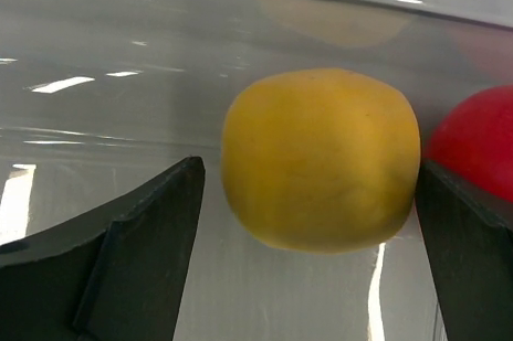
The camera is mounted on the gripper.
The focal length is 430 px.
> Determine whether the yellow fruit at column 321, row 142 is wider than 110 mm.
Nope.
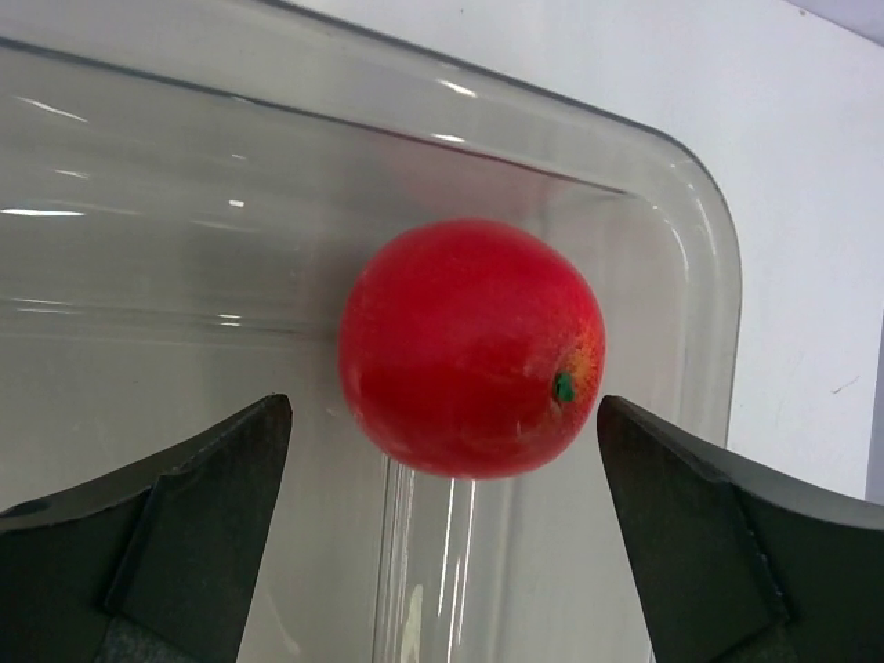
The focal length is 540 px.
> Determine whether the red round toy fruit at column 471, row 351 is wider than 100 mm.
Nope.
